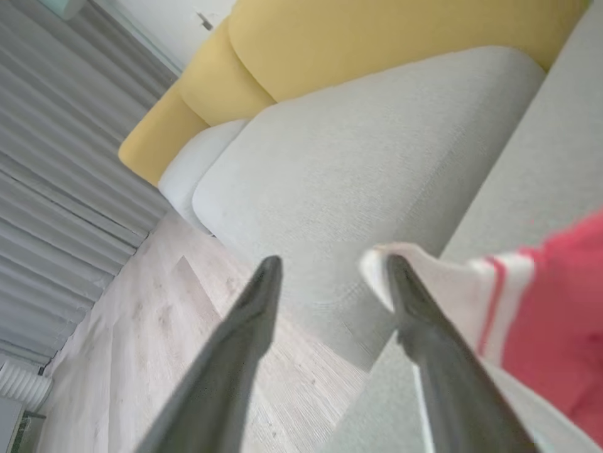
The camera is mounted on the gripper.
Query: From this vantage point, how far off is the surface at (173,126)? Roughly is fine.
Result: 2.3 metres
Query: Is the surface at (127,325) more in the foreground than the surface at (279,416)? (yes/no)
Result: no
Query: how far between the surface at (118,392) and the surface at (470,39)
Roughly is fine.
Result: 1.9 metres
